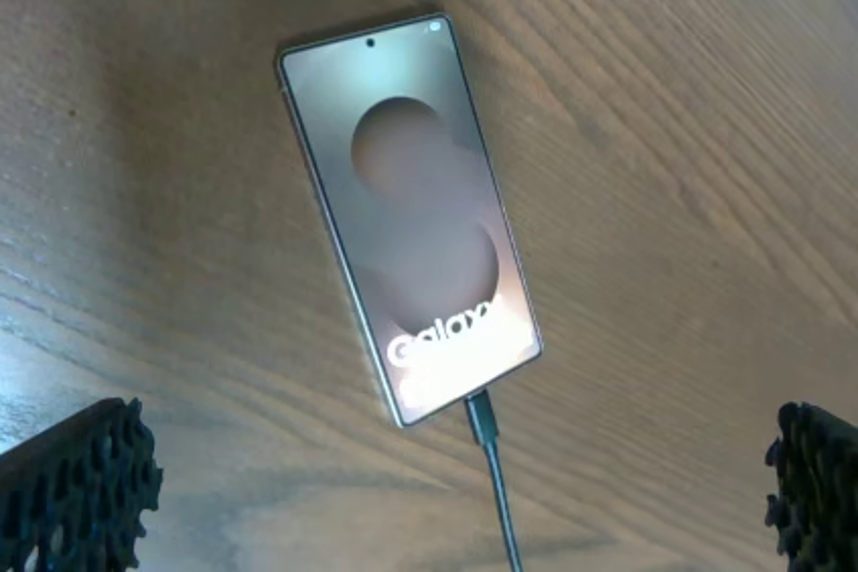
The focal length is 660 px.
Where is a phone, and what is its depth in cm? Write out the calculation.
Location: (376, 86)
Edges: (360, 32), (464, 395)
Span in pixels = √((464 - 360)² + (395 - 32)²) = 378 px
Real span ≈ 16.0 cm
Depth = focal length × real span / span in pixels = 660 × 16.0 / 378 = 27.9 cm
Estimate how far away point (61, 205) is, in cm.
22.0
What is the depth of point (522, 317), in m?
0.305
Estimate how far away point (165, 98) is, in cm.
23.5
